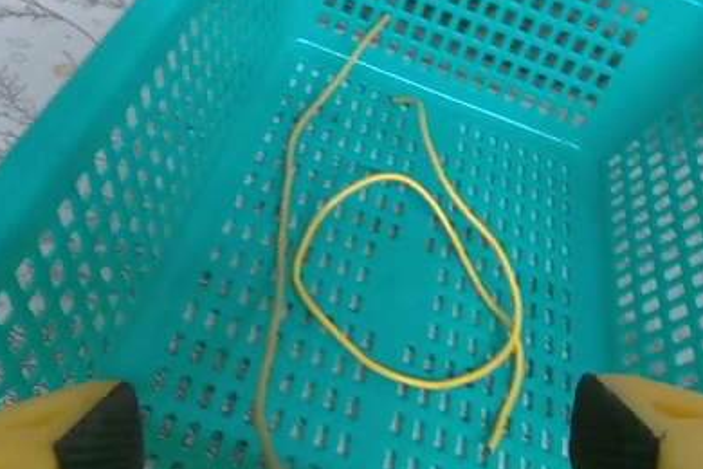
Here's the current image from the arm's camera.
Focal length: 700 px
To centre the teal basket located at [608, 119] in the photo, should the teal basket located at [608, 119] be slid left or right, as seen from the camera?
[a] left
[b] right
Answer: a
Nudging the teal basket located at [608, 119] so it sits nearer the image's vertical centre line means moving it which way, right or left?
[a] left
[b] right
Answer: a
